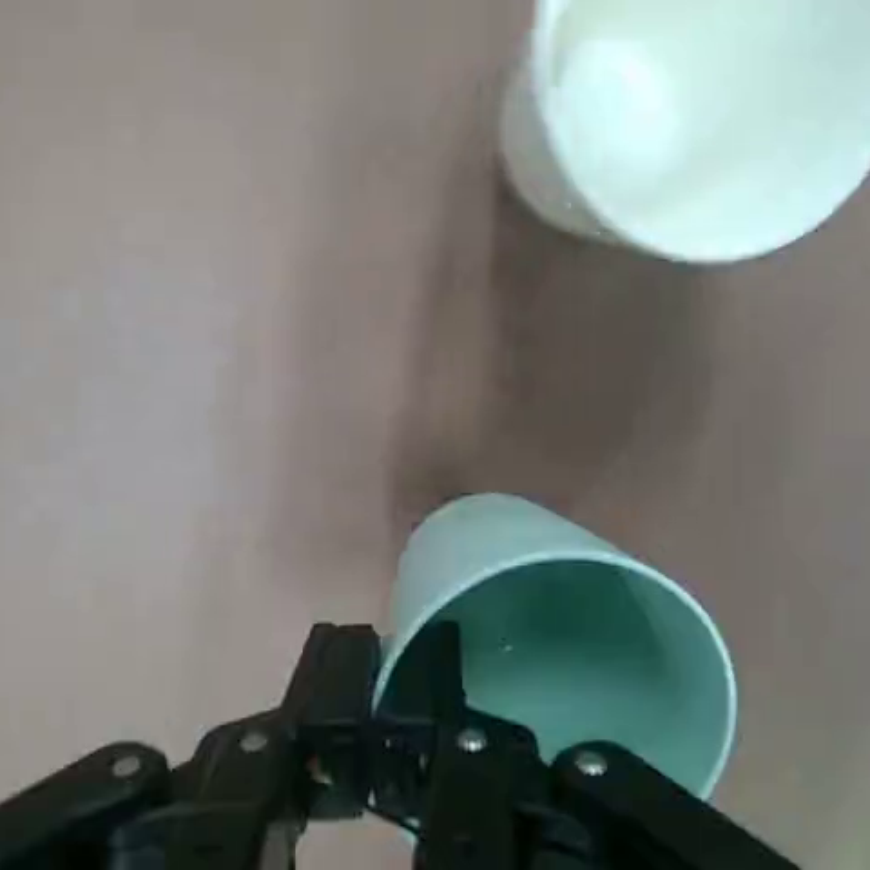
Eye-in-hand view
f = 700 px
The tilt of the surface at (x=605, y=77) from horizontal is 0°.
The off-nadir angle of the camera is 14°.
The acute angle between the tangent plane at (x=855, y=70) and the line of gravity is 9°.
